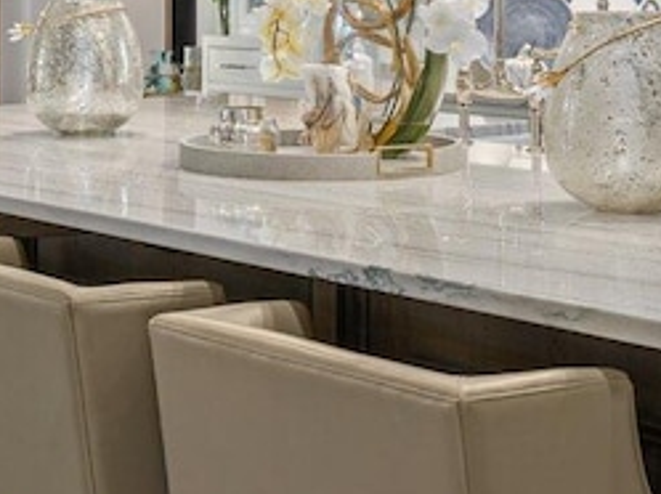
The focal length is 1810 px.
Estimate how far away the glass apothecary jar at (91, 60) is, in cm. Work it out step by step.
Edges: (84, 0), (84, 138)
Actual size ≈ 24.1 cm
Size in pixels = 138 - 0 = 138 px
Distance = focal length × actual size / size in pixels = 1810 × 24.1 / 138 = 316.1 cm
